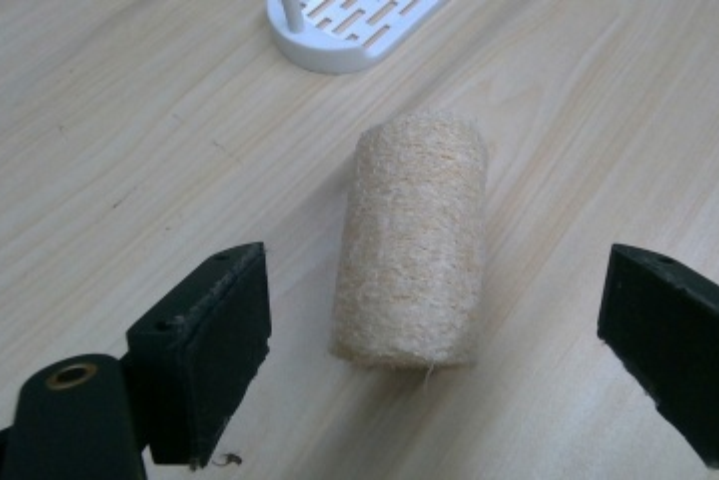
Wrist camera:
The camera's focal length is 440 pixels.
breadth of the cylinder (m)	0.04
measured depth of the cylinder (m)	0.13
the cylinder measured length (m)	0.08
